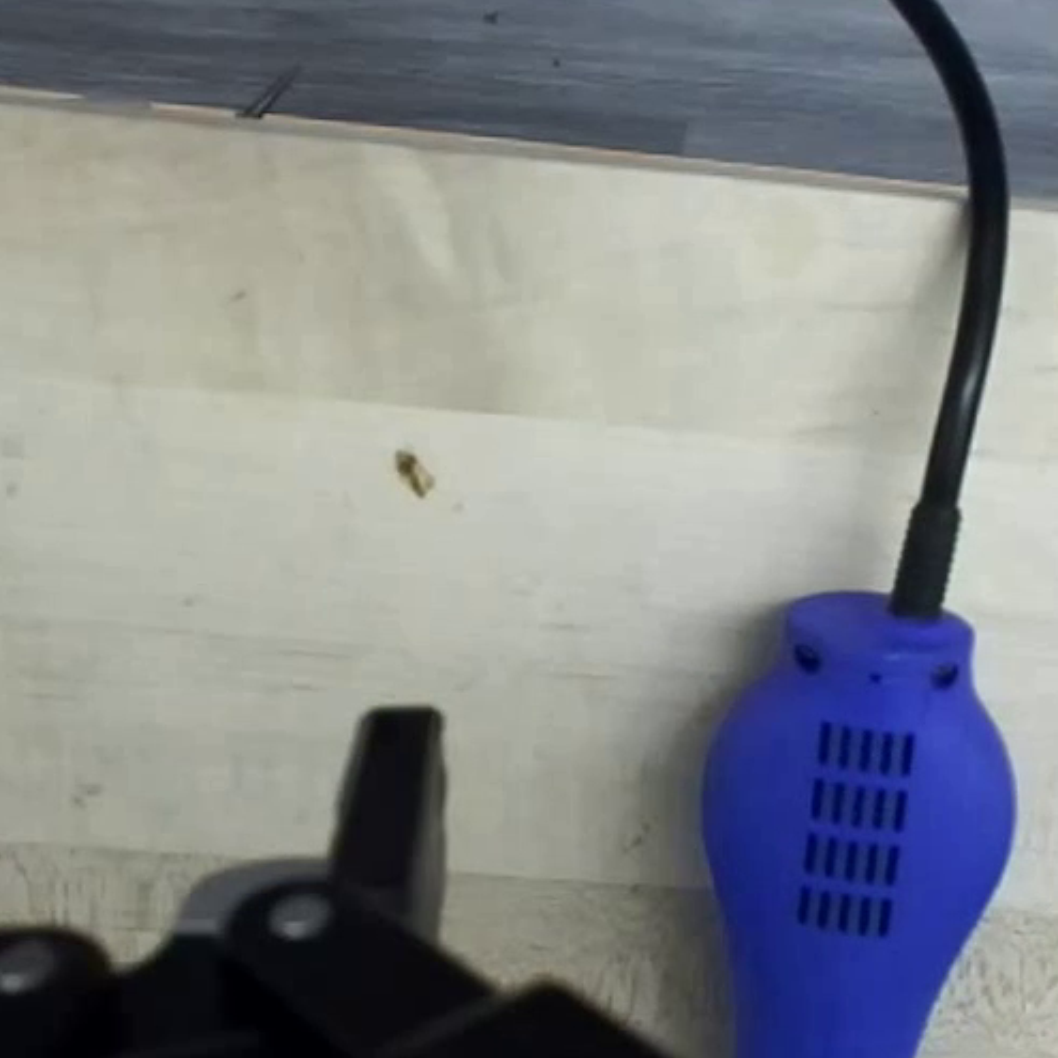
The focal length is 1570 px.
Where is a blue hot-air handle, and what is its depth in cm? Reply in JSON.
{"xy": [856, 791], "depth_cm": 26.6}
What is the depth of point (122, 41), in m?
1.125
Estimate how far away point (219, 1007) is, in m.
0.112
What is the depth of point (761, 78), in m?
1.154
